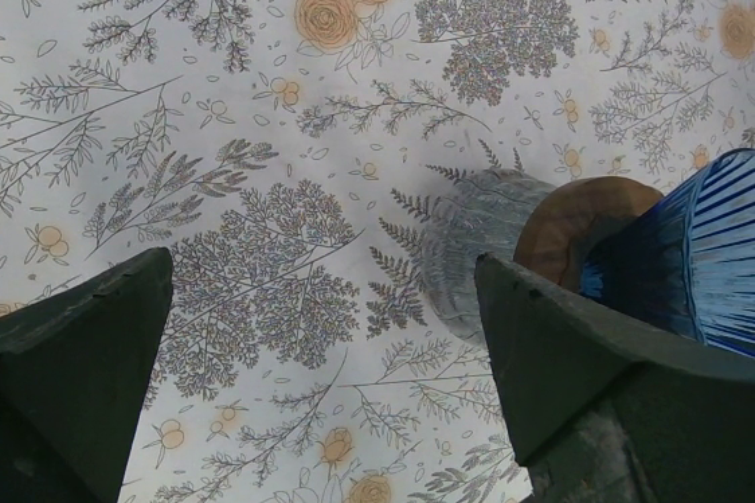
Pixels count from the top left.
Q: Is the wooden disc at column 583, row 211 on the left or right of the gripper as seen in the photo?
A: right
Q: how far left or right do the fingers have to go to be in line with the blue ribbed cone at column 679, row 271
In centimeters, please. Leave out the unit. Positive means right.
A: +12.0
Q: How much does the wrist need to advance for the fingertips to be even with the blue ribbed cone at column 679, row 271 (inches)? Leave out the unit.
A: 0.5
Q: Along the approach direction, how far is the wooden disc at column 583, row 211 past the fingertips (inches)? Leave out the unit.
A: 2.5
